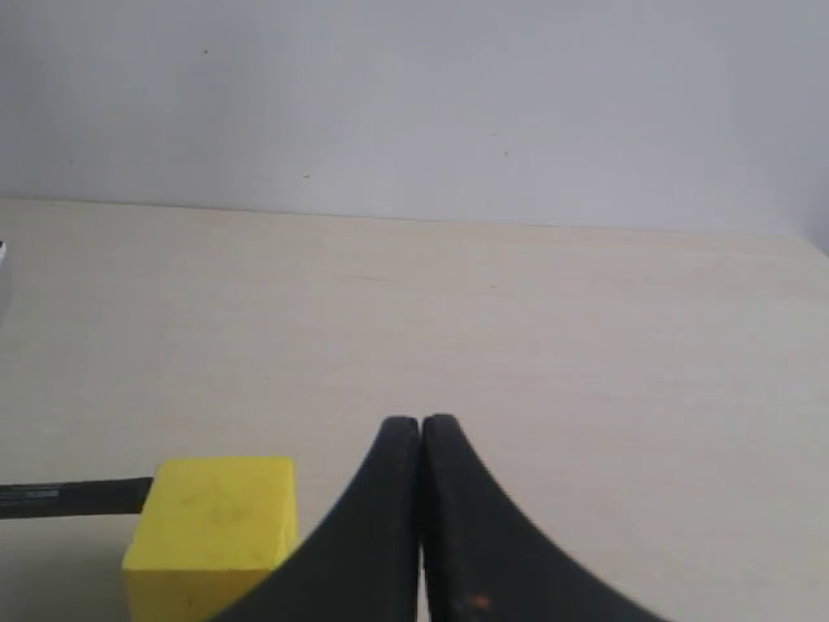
Question: how far do my fingers have to go to hit the marker located at <71, 495>, each way
Answer in centimetres. Use signs: + is right and down and forward.
Answer: (-13.3, +9.1, +10.7)

Question: Q: Based on the wrist camera image, which vertical direction must the end effector shift to point directly at the yellow cube located at <214, 525>?
Answer: down

Question: How far in the gripper's pointing direction does the yellow cube located at <214, 525> lie beyond the fingertips, in centimetres?
Answer: 8.7

Question: In the left-right direction, how far is the yellow cube located at <214, 525> from the fingers, in centimetres? Count right as positive.
Answer: -7.2

